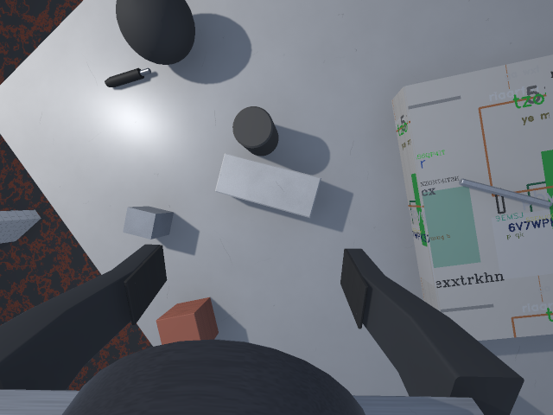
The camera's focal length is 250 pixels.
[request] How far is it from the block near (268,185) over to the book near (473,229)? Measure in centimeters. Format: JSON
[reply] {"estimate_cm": 17.8}
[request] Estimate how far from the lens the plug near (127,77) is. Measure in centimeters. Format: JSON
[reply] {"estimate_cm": 26.8}
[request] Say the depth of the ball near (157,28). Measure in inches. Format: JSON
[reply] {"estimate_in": 8.4}
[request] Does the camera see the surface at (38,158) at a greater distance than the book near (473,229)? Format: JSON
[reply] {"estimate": true}
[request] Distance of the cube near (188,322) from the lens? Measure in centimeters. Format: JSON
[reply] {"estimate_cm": 23.6}
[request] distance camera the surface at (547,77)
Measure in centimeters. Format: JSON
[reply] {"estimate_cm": 20.2}
